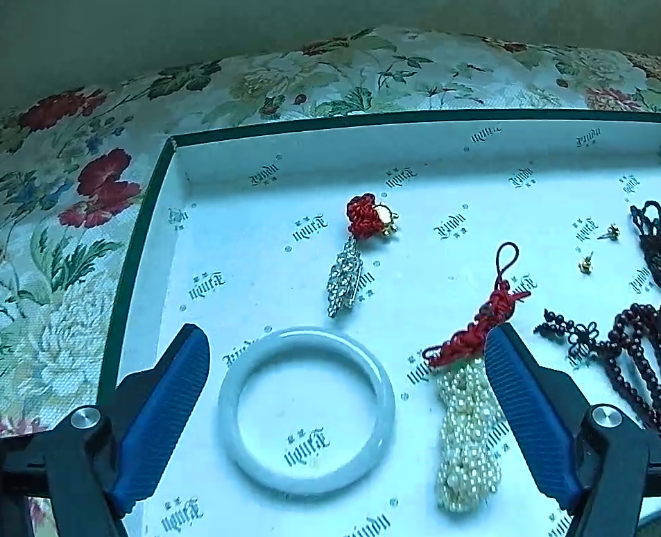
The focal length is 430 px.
Input: the depth at point (342, 308)?
Output: 191 millimeters
Input: When you look at this picture and think about how far things are from the camera, which would you say is nearer, point (273, 312) or point (233, 467)?
Output: Point (233, 467)
Input: Is point (421, 398) set back farther from the camera than point (431, 144)? (yes/no)
Output: No
